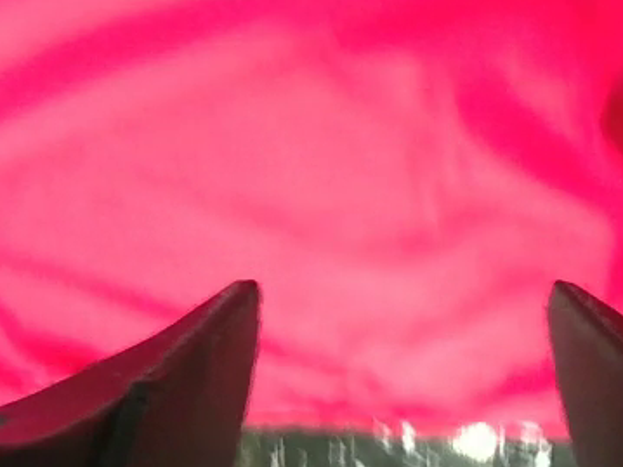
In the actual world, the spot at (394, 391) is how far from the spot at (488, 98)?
Somewhere around 16.8 centimeters.
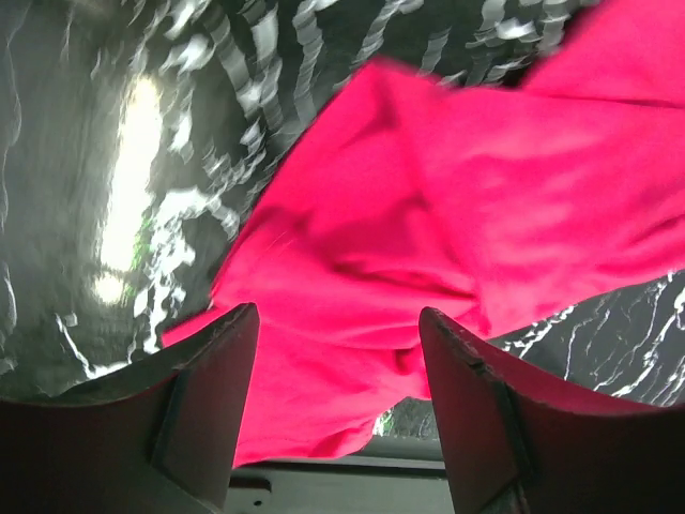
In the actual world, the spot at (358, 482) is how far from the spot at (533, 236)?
Somewhere around 25.1 centimeters.
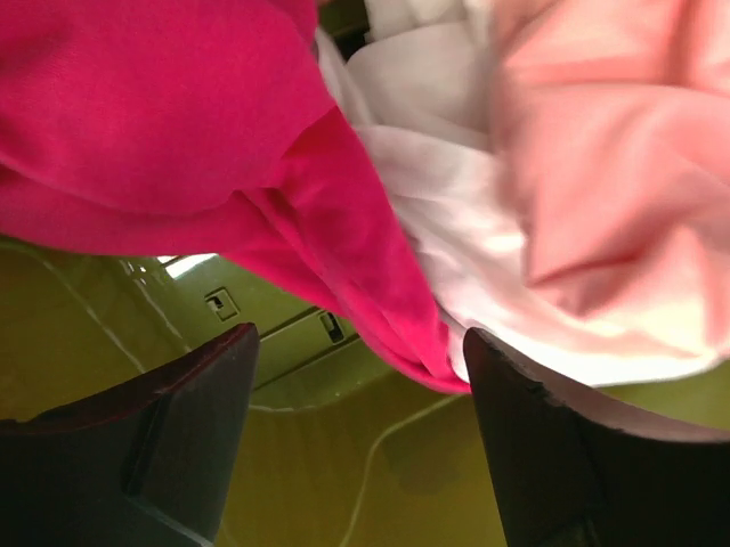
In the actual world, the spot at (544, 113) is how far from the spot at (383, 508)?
Somewhere around 19.5 centimeters.
